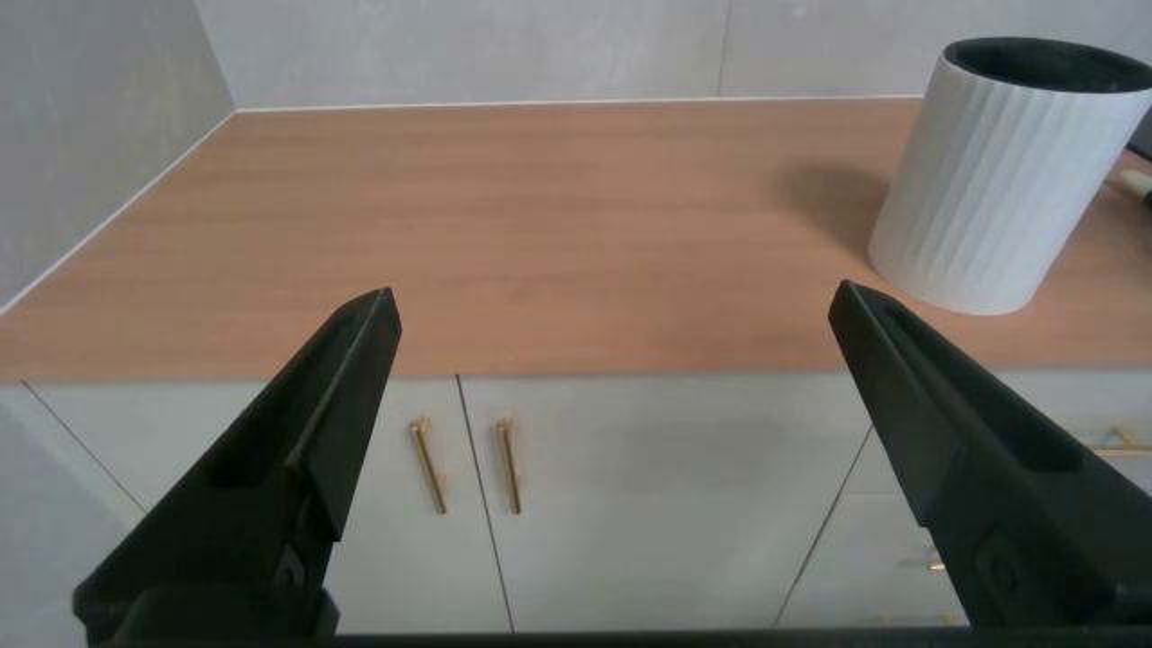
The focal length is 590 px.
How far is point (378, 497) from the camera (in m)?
0.667
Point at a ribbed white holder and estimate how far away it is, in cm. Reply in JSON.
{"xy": [1017, 143], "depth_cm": 43.4}
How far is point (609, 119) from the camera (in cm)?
90.5
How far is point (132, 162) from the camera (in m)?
0.726
